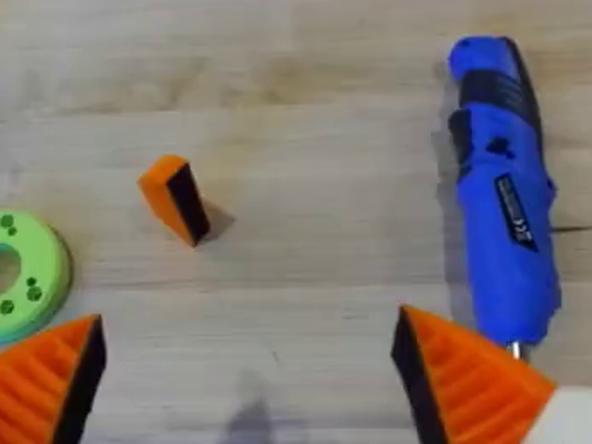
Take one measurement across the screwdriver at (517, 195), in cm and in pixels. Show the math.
Actual size ≈ 5.5 cm
Edges: (460, 203), (555, 190)
Size in pixels = √((555 - 460)² + (203 - 190)²) = 96 px
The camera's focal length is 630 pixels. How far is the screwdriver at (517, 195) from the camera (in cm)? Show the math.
Distance = focal length × actual size / size in pixels = 630 × 5.5 / 96 = 36.1 cm
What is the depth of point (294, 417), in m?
0.38
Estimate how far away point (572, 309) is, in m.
0.38
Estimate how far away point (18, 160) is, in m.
0.46
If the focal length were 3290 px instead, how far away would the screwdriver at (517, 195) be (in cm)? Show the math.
Distance = focal length × actual size / size in pixels = 3290 × 5.5 / 96 = 188.5 cm
